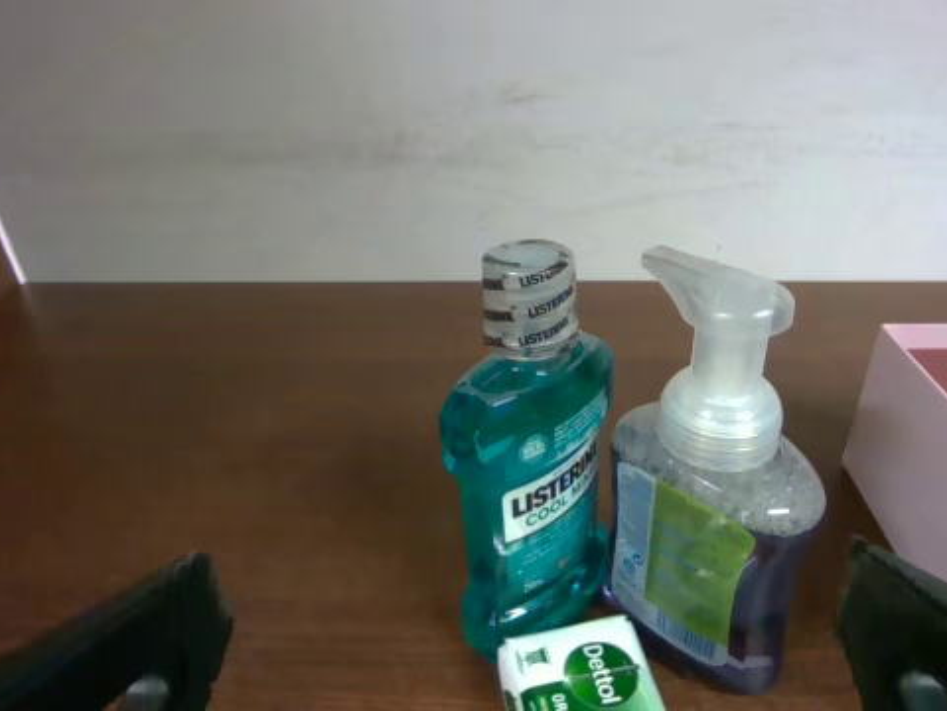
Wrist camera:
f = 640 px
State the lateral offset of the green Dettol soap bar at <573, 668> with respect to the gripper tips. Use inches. 0.5 inches right, roughly.
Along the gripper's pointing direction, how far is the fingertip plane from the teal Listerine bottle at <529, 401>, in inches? 4.5 inches in the pointing direction.
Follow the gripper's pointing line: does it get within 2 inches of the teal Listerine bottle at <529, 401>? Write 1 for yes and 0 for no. 1
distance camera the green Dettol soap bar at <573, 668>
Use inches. 9.4 inches from the camera.
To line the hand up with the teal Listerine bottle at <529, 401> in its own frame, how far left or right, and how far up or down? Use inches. Go 0.1 inches left and 1.4 inches down.
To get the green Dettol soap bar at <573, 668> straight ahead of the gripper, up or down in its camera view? Go down.
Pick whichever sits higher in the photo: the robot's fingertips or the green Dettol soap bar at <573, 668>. In the photo, the robot's fingertips appear higher than the green Dettol soap bar at <573, 668>.
